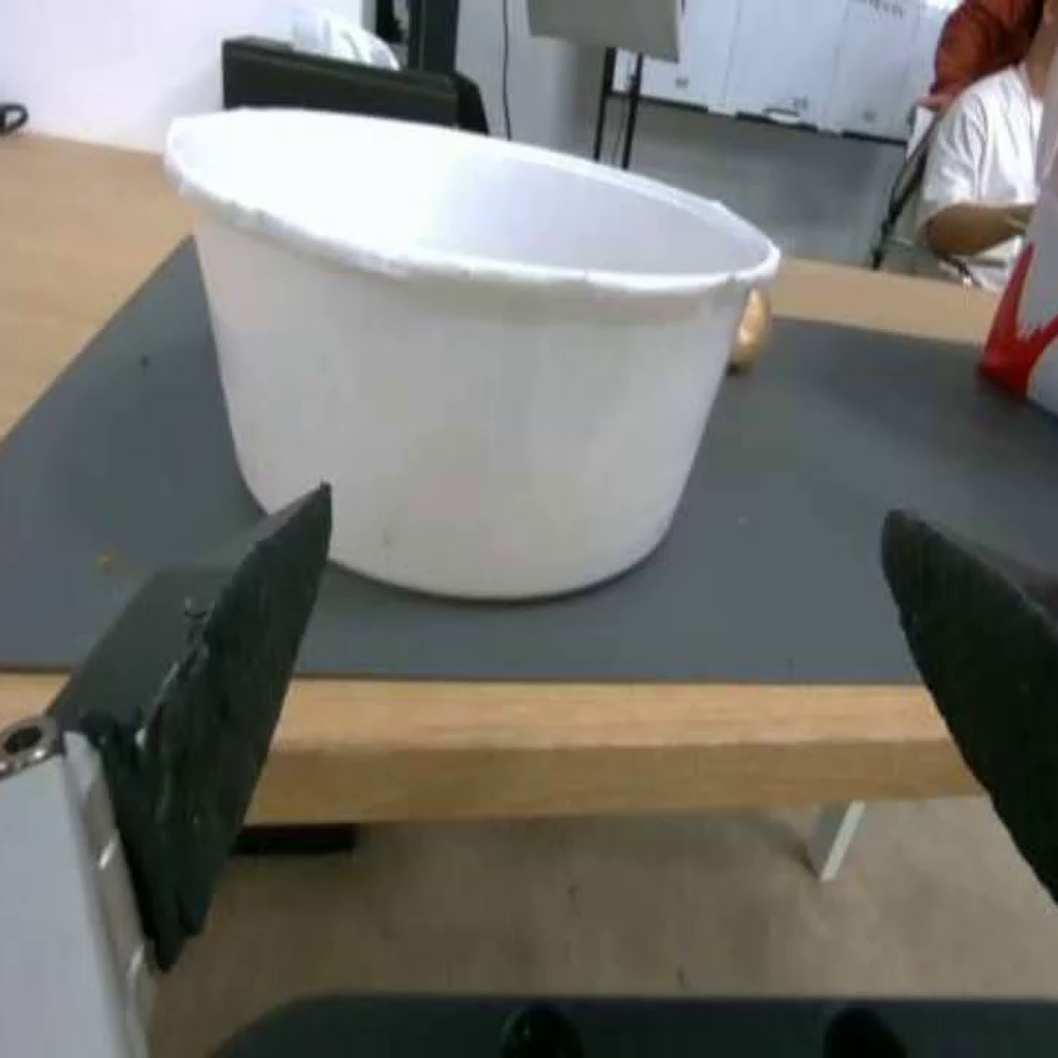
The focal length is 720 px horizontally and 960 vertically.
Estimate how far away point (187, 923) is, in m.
0.084
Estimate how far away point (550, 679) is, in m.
0.246
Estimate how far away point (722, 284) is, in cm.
22.6
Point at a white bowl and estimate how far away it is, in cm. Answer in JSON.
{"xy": [473, 332], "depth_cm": 20.5}
